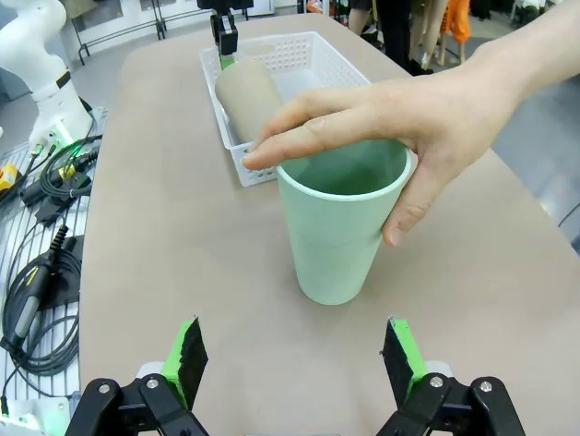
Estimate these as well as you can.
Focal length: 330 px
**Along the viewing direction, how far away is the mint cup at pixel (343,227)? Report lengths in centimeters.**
19.9 cm.

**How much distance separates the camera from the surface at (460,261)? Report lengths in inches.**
12.9 in.

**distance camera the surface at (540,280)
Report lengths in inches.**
12.0 in.

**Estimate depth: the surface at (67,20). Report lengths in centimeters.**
257.6 cm.

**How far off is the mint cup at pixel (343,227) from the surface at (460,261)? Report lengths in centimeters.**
20.5 cm.

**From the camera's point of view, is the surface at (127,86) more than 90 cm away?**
No.

